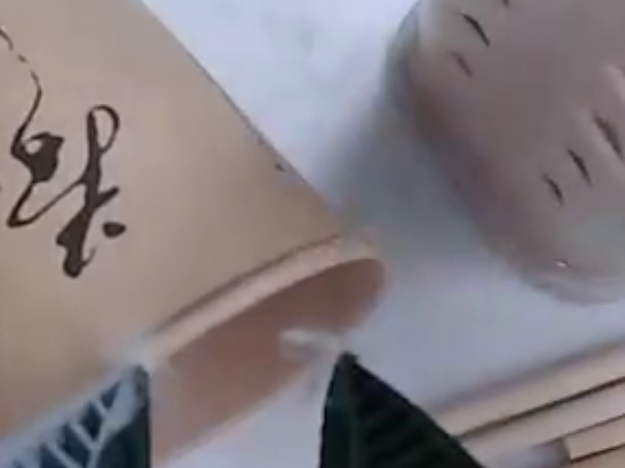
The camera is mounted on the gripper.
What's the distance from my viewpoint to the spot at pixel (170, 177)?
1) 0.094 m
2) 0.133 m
2
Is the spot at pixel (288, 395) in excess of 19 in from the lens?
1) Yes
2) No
2
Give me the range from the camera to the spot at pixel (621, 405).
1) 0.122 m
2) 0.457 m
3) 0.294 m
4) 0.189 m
4
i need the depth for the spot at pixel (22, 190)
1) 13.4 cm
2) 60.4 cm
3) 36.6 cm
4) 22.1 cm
1
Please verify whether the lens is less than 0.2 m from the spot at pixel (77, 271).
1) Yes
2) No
1
